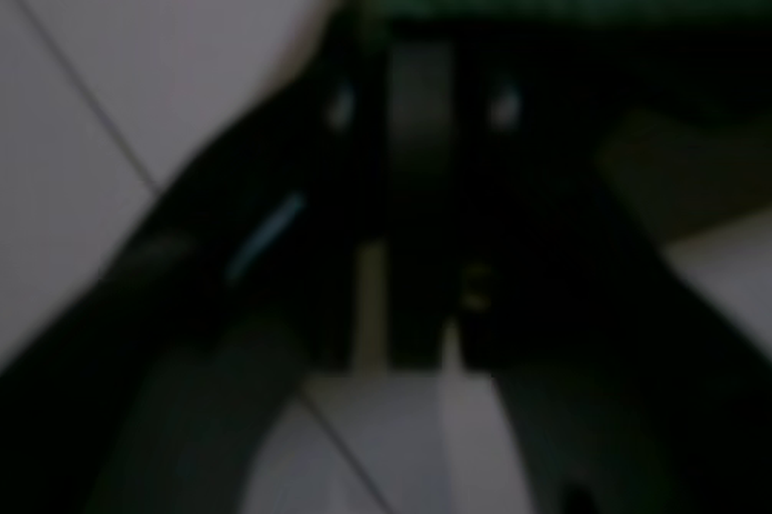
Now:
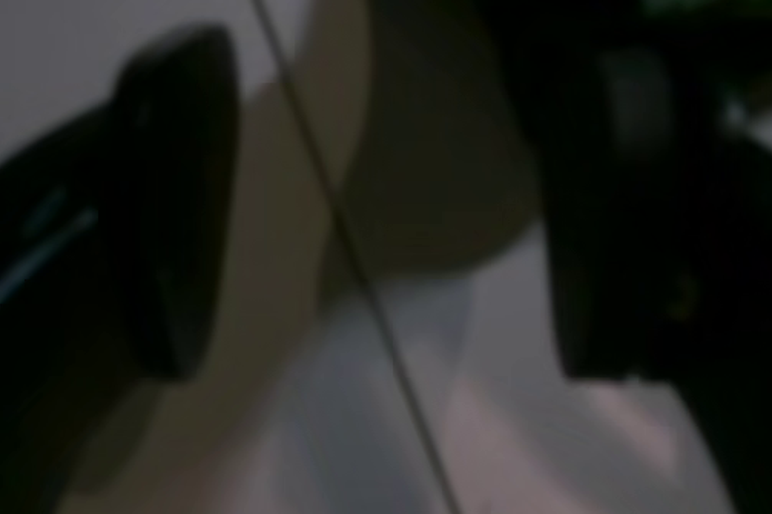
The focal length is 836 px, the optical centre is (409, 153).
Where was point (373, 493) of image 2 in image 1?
out of view
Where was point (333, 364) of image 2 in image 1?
out of view
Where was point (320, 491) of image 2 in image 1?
out of view
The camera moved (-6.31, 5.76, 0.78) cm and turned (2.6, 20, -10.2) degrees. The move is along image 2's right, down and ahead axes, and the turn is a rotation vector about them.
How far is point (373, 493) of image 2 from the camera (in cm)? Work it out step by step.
In image 1: out of view, so can't triangulate
Depth ≈ 15.0 cm
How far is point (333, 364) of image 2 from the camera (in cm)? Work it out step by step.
In image 1: out of view, so can't triangulate
Depth ≈ 14.5 cm
